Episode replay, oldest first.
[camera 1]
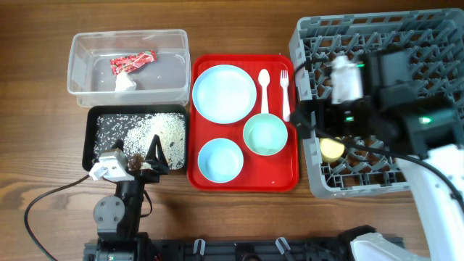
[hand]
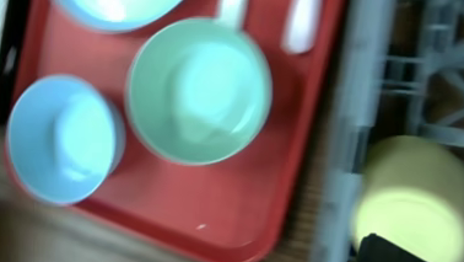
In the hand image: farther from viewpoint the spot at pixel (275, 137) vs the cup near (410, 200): spot at pixel (275, 137)
